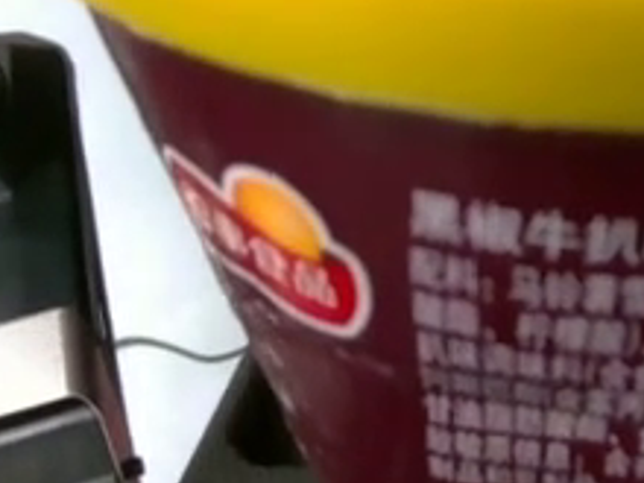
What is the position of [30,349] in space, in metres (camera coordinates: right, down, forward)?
(-0.133, 0.050, 0.470)

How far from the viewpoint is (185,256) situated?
4.978 ft

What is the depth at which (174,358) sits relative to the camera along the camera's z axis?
4.740ft

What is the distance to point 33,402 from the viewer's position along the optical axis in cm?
45.4

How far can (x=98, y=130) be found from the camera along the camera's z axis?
1.715 m

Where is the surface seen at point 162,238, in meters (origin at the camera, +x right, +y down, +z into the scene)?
(-0.243, -0.006, 1.548)

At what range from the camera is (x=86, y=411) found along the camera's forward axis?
17.98 inches

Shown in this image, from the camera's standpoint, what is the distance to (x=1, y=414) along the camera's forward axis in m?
0.452

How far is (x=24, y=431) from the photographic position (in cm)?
45.2

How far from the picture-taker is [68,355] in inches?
18.38

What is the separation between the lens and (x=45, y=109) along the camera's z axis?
21.80 inches
